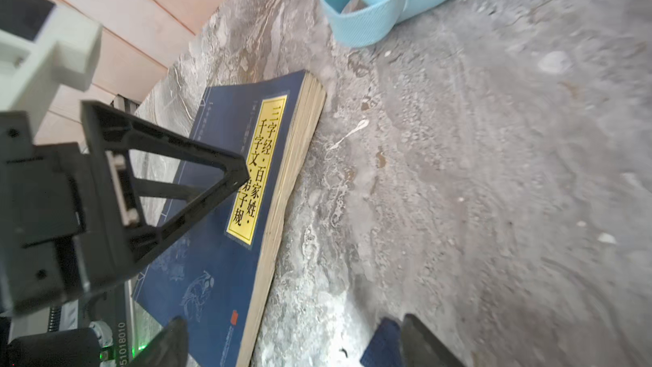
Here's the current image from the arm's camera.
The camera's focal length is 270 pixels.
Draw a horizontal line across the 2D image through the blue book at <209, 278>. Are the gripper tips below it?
Yes.
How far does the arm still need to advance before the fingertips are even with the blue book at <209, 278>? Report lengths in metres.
That'd be 0.076 m.
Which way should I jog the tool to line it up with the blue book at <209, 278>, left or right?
The blue book at <209, 278>? left.
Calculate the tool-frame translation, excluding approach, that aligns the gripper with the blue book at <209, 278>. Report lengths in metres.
The gripper should go 0.055 m left and 0.057 m down.
